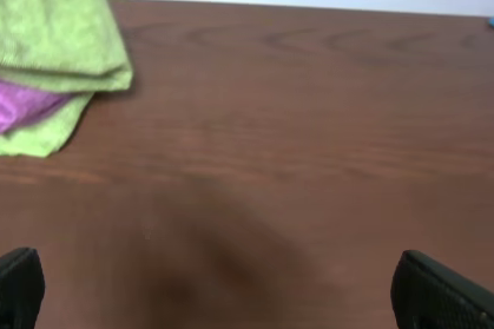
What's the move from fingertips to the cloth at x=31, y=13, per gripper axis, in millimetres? left by 170 millimeters, up by 16 millimeters, forward by 295 millimeters
